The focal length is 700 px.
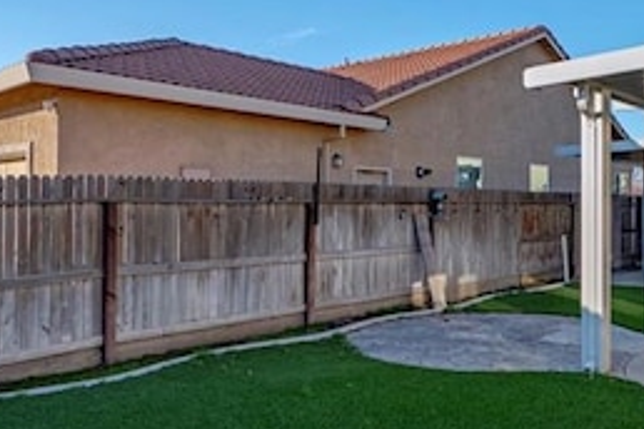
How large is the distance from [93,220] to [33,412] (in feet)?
7.83

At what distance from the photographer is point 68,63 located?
33.3ft

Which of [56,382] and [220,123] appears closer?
[56,382]

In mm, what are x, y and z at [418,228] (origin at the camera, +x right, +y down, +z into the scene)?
(1619, 216, 11411)

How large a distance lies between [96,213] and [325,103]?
601 cm

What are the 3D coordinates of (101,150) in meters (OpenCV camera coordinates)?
(-2.88, -0.87, 10.10)

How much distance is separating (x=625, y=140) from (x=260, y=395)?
15.9 metres

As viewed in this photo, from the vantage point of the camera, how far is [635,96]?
24.5 feet

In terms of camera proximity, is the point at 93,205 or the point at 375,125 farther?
the point at 375,125

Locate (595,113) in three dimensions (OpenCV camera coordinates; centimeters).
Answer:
(282, -105, 685)

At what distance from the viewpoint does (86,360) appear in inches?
308

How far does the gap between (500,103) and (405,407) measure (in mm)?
12347

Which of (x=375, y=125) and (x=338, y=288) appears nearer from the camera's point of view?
(x=338, y=288)

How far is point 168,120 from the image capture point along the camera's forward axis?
1078 cm

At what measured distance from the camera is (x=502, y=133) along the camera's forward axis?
660 inches

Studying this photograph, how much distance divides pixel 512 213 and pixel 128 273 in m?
7.83

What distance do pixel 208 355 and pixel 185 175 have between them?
11.7ft

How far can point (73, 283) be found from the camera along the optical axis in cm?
776

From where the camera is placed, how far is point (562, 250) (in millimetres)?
14889

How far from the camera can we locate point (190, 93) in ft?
34.6

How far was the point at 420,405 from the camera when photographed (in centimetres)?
578

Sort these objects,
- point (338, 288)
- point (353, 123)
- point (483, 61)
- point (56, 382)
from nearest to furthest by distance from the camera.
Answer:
point (56, 382)
point (338, 288)
point (353, 123)
point (483, 61)

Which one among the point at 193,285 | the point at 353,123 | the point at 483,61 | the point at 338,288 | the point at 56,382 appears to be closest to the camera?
the point at 56,382
